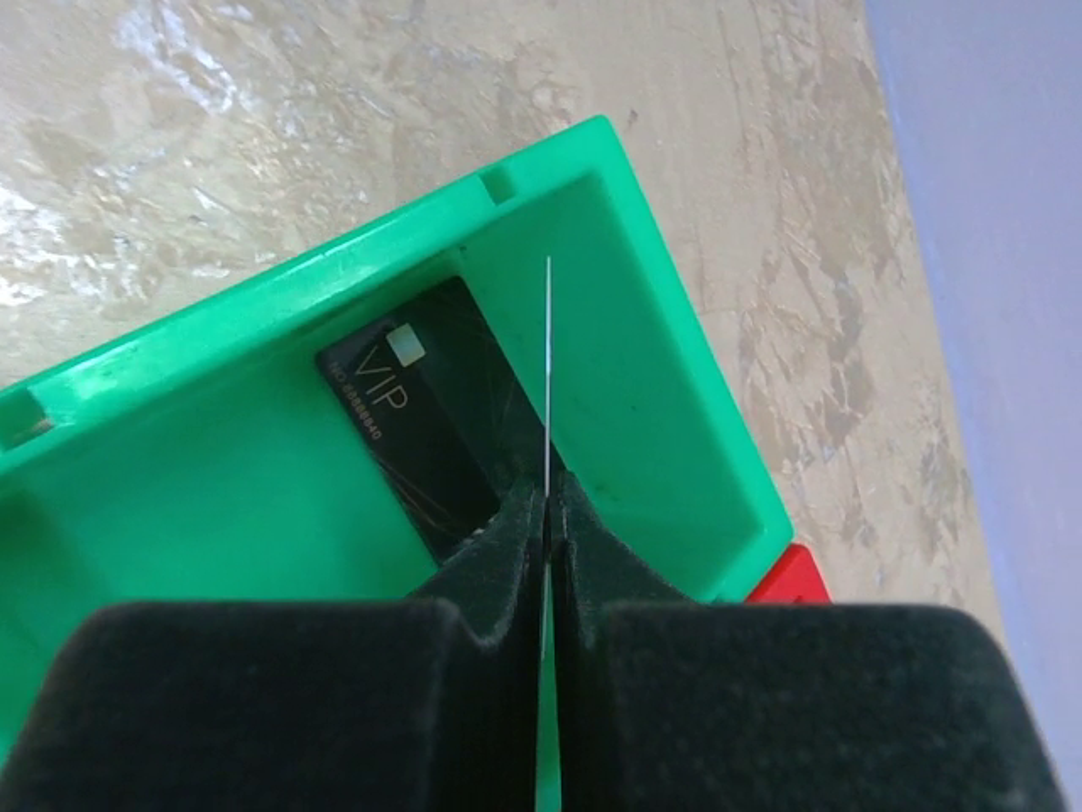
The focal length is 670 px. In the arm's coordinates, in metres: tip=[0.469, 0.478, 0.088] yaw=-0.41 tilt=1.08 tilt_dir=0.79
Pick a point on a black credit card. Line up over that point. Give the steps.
Black credit card: pixel (415, 423)
Spot straight below the gripper: (438, 480)
Offset right in the picture ~ -0.008 m
Offset up in the picture ~ 0.016 m
Picture right, in the arm's axes = (cos(yaw), sin(yaw)) = (cos(-0.41), sin(-0.41)) = (0.917, -0.399)
Picture up, in the arm's axes = (-sin(yaw), cos(yaw)) = (0.399, 0.917)
Move = offset right * picture right + offset up * picture up = -0.008 * (0.917, -0.399) + 0.016 * (0.399, 0.917) = (-0.001, 0.018) m
New position = tip + move = (0.469, 0.478) + (-0.001, 0.018) = (0.468, 0.496) m
Length of the move = sqrt((-0.001)**2 + 0.018**2) = 0.018 m
Lined up to begin with (within 0.02 m)? 0.018 < 0.02, so yes
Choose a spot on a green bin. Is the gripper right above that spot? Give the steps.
Green bin: pixel (220, 457)
Spot straight below the gripper: (438, 480)
Offset right in the picture ~ -0.058 m
Offset up in the picture ~ 0.006 m
Picture right, in the arm's axes = (cos(yaw), sin(yaw)) = (cos(-0.41), sin(-0.41)) = (0.917, -0.399)
Picture up, in the arm's axes = (-sin(yaw), cos(yaw)) = (0.399, 0.917)
Move = offset right * picture right + offset up * picture up = -0.058 * (0.917, -0.399) + 0.006 * (0.399, 0.917) = (-0.051, 0.029) m
New position = tip + move = (0.469, 0.478) + (-0.051, 0.029) = (0.418, 0.507) m
Length of the move = sqrt((-0.051)**2 + 0.029**2) = 0.059 m
Lined up (within 0.02 m)? 0.059 >= 0.02, so no
